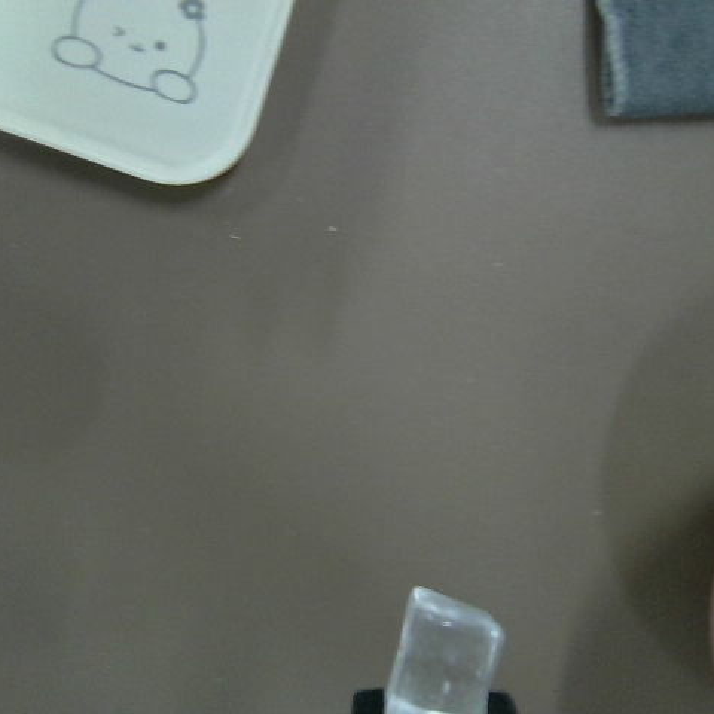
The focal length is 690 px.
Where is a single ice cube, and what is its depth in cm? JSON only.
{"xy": [449, 655], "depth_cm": 14.4}
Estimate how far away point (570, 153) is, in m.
0.304
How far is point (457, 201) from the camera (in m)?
0.302
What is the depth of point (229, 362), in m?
0.299
